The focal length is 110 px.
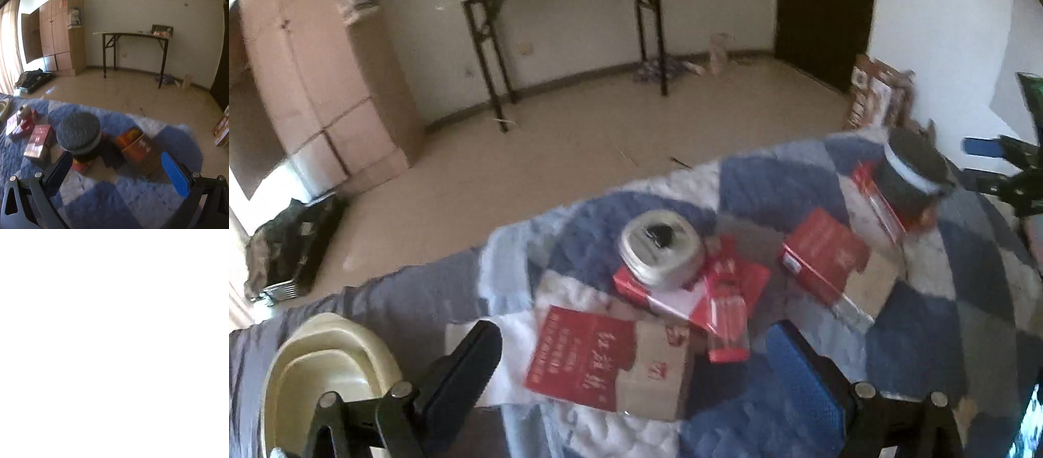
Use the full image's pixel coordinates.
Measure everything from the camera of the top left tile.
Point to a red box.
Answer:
[39, 142]

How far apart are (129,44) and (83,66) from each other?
810 mm

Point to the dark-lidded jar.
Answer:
(78, 134)

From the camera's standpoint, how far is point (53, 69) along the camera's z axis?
156.4 cm

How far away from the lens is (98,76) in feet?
4.948

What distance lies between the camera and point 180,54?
119.0 centimetres

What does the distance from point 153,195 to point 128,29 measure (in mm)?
1757

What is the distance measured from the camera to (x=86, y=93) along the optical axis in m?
1.158

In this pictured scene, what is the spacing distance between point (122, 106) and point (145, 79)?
734mm

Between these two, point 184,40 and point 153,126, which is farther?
point 184,40

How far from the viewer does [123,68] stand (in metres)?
1.659

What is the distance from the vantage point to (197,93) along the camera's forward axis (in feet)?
4.062

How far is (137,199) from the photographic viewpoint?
135 mm

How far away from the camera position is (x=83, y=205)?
5.10 inches

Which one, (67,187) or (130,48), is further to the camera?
(130,48)

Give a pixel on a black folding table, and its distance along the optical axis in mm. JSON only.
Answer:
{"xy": [133, 35], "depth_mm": 1017}

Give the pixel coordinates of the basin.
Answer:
(1,109)

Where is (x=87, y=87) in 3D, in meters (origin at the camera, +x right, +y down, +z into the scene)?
(-0.323, -0.324, 1.254)

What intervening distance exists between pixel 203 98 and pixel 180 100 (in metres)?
0.528

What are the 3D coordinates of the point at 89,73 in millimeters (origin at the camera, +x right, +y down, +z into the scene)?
(-387, -638, 1583)

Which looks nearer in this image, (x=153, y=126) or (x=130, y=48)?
(x=153, y=126)
